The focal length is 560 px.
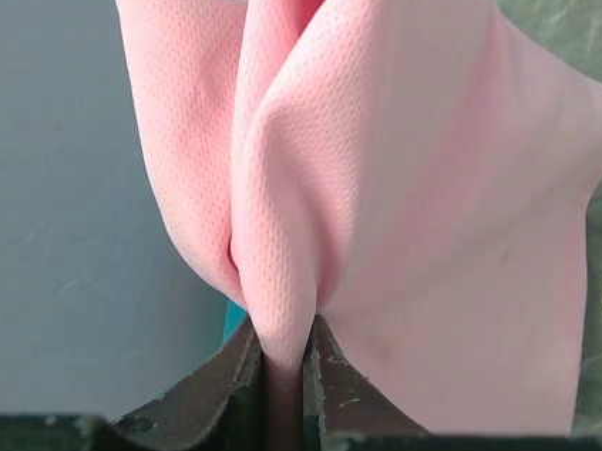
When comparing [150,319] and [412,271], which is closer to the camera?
[412,271]

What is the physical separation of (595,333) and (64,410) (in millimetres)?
353

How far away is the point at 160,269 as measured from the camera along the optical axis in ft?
1.415

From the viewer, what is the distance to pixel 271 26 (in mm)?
134

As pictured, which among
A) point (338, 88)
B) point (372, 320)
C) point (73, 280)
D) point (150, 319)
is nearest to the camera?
point (338, 88)

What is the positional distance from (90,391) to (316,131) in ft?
1.068

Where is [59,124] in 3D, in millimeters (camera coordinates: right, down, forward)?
(-153, -64, 359)

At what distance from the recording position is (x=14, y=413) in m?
0.338

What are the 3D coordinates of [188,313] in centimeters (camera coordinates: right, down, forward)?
(-9.3, 7.3, 45.9)

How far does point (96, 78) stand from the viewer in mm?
382

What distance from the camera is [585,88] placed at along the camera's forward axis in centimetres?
23.6

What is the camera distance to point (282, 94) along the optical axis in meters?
0.123

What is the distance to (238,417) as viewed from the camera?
7.8cm

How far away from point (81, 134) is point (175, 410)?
1.083ft

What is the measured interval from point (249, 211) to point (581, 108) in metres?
0.177

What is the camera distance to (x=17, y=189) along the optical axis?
13.30 inches

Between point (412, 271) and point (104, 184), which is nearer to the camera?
point (412, 271)

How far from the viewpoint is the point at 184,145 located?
13.2 cm

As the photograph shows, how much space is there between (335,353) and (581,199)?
19.4 cm

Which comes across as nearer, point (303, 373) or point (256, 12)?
point (303, 373)

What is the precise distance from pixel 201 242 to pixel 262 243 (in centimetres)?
1.8

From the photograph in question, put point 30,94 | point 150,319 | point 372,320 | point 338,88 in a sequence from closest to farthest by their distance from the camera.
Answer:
1. point 338,88
2. point 372,320
3. point 30,94
4. point 150,319

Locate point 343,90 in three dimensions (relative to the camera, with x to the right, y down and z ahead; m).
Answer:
(0.010, -0.030, 0.126)
